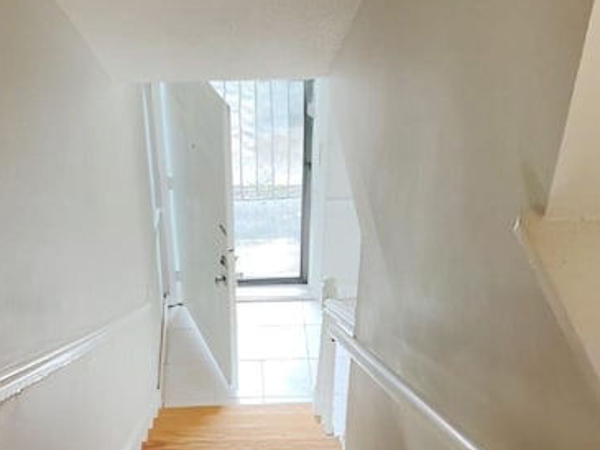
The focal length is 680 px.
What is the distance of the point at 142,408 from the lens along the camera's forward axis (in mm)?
3463

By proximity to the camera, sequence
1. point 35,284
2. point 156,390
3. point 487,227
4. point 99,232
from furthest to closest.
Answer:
point 156,390, point 99,232, point 35,284, point 487,227

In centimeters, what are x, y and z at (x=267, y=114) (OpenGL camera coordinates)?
(-23, 78, -476)

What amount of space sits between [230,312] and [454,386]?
2.82 m

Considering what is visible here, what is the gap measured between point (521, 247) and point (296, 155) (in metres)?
4.12

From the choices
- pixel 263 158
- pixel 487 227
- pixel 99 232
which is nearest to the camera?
pixel 487 227

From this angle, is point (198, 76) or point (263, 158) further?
point (263, 158)

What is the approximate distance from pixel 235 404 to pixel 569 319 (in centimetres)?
383

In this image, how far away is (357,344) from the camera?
7.36 ft

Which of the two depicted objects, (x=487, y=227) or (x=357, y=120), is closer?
(x=487, y=227)

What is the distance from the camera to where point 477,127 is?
1.08 metres

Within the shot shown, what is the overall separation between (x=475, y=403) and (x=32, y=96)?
123 centimetres

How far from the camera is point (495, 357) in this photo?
1.08 m

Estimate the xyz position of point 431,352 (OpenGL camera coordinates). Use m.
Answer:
(0.28, -0.27, -1.48)

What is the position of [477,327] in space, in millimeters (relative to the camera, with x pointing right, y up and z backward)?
(287, -166, -1144)

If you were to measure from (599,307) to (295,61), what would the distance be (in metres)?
1.97

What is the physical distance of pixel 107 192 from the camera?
2.73 meters

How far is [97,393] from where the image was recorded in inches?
92.6

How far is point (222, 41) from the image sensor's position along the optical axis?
2.29 m

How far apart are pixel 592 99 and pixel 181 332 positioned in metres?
4.60

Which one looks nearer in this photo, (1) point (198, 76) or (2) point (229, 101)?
(1) point (198, 76)

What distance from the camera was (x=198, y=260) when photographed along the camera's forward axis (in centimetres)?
469

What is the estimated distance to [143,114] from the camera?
4.03m
